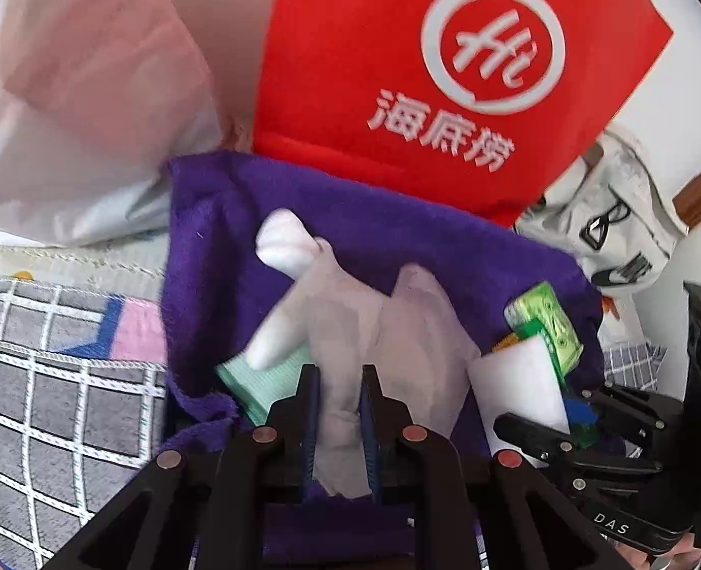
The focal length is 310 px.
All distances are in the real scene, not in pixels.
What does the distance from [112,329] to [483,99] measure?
0.813 ft

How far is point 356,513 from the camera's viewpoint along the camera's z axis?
0.128 metres

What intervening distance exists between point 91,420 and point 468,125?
0.272 m

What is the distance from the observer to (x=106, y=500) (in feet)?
0.302

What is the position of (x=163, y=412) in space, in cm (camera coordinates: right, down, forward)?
(-9.5, 6.4, 12.8)

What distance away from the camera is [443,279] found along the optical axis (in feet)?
0.733

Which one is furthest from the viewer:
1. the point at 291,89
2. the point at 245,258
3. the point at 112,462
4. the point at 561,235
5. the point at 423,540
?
the point at 561,235

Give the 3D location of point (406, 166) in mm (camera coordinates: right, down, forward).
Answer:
(37, -78, 193)

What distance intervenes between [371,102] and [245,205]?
0.093m

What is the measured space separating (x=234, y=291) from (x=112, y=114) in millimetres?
112

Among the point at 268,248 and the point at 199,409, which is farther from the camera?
the point at 268,248

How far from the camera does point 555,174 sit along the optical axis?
0.631ft

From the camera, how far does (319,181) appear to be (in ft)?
0.621

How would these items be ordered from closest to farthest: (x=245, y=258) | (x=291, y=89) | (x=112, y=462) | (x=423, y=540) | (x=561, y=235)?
(x=423, y=540)
(x=112, y=462)
(x=291, y=89)
(x=245, y=258)
(x=561, y=235)

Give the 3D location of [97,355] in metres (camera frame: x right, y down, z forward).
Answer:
(-0.138, 0.037, 0.126)

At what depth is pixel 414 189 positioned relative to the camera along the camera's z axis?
0.210 meters

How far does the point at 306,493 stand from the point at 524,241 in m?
0.255

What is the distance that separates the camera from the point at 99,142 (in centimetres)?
9.2

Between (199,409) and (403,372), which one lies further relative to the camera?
(403,372)

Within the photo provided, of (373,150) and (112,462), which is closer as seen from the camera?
(112,462)

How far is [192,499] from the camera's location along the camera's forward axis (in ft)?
0.189

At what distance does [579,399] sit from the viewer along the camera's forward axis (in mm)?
152

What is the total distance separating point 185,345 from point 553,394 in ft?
0.662
